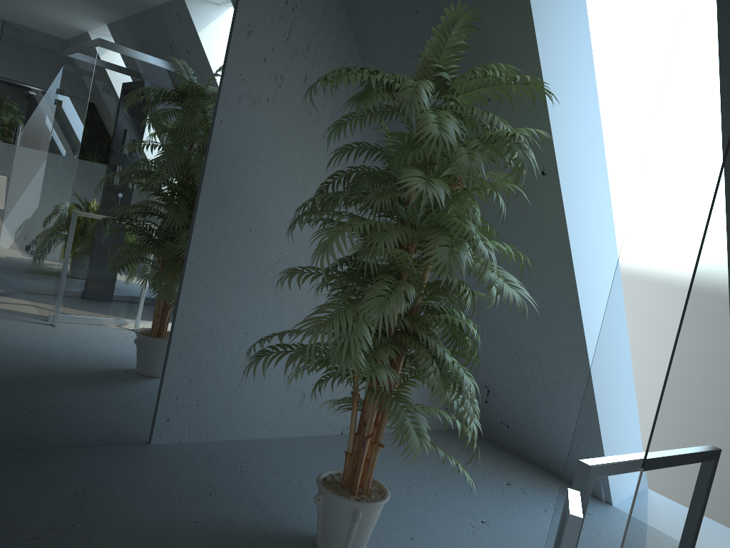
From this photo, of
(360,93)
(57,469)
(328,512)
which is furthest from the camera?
(57,469)

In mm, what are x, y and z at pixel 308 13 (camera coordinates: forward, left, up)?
(3034, 272, 1251)

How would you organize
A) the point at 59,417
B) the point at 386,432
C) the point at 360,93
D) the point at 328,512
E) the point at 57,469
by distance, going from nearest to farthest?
the point at 360,93, the point at 328,512, the point at 57,469, the point at 59,417, the point at 386,432

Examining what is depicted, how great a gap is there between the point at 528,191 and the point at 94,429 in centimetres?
221

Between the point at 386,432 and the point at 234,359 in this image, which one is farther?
the point at 386,432

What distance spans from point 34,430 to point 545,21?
2652mm

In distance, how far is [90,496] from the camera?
7.87 ft

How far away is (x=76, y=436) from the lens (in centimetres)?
278

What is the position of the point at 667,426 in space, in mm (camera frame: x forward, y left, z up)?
(645, -309, -155)

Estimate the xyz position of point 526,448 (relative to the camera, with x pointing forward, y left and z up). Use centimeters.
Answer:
(392, -100, -108)

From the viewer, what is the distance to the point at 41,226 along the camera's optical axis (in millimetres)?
2532

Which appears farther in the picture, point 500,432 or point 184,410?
point 500,432

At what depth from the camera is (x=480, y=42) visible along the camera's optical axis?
2.61 m

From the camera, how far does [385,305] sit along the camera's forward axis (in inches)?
79.6

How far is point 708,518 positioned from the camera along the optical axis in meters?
0.64

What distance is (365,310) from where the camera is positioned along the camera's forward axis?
6.61 feet

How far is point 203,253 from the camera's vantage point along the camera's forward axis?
2955mm

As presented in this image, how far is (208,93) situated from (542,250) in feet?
5.53

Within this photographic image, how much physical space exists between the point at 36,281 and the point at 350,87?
175 cm

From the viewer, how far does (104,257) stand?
2703 mm

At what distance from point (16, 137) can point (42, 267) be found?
519 mm

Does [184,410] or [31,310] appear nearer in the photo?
[31,310]

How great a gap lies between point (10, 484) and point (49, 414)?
1.24 feet
